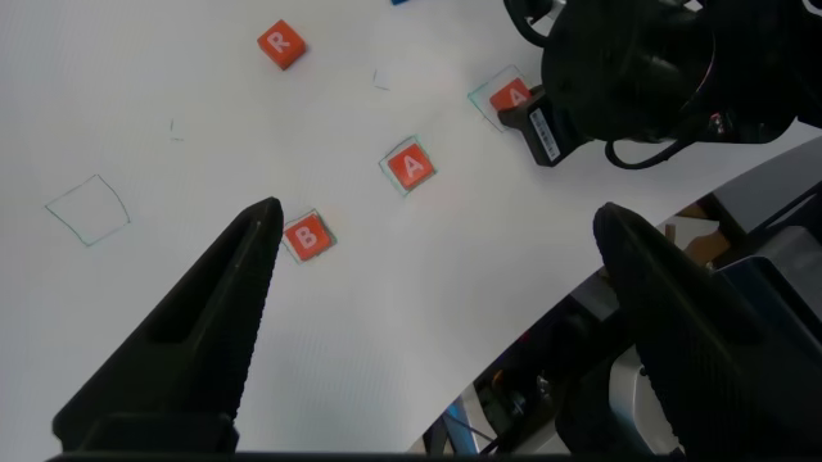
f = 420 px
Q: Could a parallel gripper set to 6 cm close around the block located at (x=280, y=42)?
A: Yep.
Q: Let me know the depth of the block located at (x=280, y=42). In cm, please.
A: 36.0 cm.
